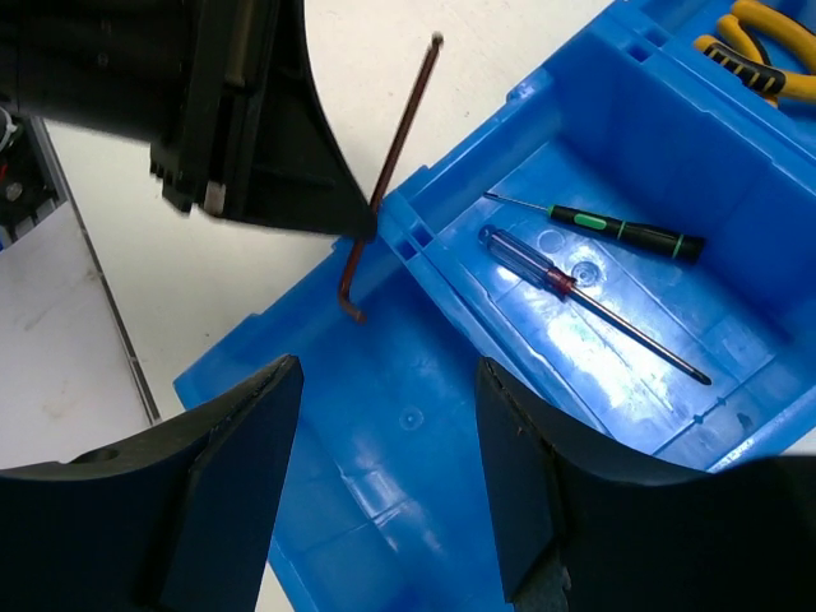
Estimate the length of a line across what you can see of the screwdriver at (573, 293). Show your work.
True size ≈ 17.3 cm
Edges: (479, 232), (710, 382)
Size in pixels = sqrt((710 - 479)^2 + (382 - 232)^2) = 275 px
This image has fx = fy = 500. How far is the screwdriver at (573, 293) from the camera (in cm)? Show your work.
Depth = focal length * true size / size in pixels = 500 * 17.3 / 275 = 31.5 cm
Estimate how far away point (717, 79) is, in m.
0.229
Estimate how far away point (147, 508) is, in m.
0.062
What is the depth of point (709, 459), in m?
0.280
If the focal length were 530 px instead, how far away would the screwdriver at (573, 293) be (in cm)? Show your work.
Depth = focal length * true size / size in pixels = 530 * 17.3 / 275 = 33.3 cm
